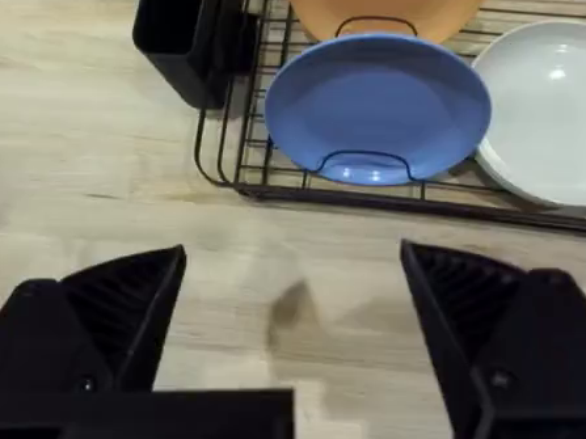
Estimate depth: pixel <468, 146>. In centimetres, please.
39.6 centimeters
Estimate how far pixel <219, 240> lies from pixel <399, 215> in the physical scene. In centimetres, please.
17.2 centimeters
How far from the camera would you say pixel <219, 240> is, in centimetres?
45.9 centimeters
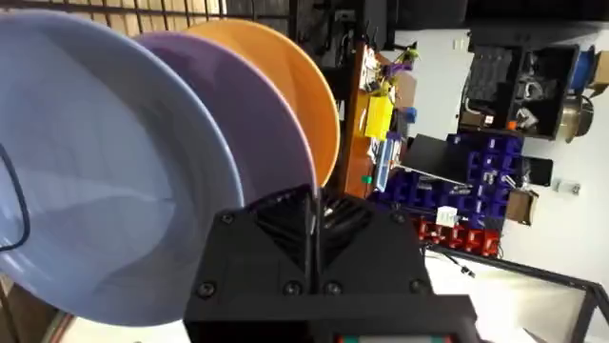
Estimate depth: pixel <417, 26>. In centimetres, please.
305.5 centimeters
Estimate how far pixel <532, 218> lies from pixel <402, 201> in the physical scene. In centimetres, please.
137.3 centimeters
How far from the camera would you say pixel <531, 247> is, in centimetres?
398.1 centimeters
